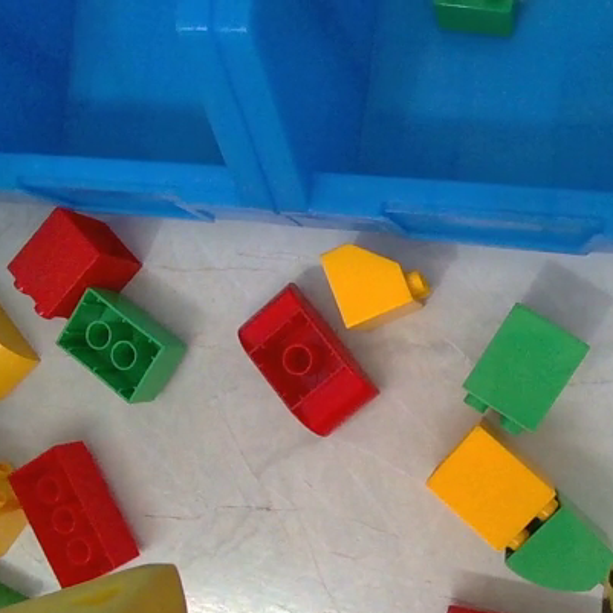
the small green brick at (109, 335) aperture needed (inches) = 1.4
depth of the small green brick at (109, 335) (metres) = 0.271
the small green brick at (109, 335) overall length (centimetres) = 5.2
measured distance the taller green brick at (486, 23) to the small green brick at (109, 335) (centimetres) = 21.1
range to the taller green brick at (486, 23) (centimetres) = 24.5
